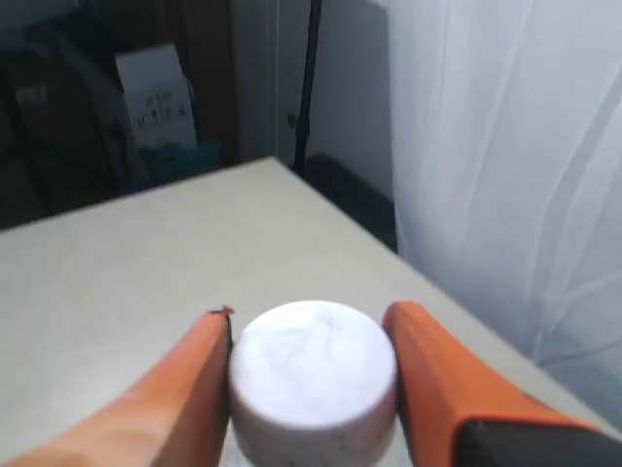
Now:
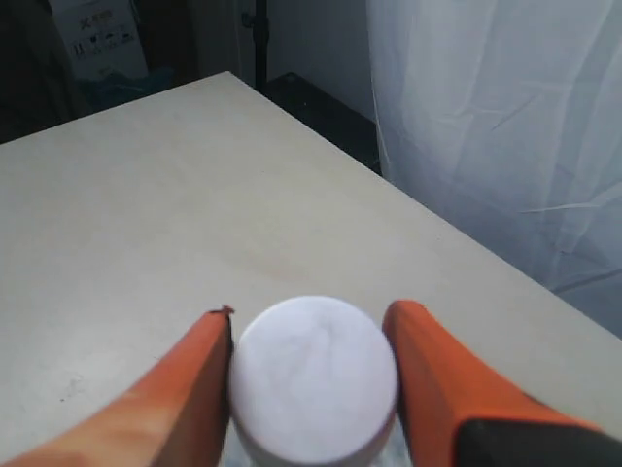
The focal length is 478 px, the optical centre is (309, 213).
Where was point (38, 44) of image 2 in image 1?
[104, 112]
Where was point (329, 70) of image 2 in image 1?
[357, 154]
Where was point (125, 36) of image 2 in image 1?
[181, 113]
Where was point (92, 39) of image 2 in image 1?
[153, 113]
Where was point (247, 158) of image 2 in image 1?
[286, 233]
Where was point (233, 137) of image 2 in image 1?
[275, 215]
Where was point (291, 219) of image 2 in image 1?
[319, 288]
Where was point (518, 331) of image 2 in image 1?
hidden
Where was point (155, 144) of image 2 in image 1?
[212, 217]
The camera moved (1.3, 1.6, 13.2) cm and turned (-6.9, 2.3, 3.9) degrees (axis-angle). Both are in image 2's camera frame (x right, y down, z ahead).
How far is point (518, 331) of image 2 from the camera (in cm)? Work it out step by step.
Match in image 1: hidden, so can't triangulate
Depth by eye ≈ 45.6 cm
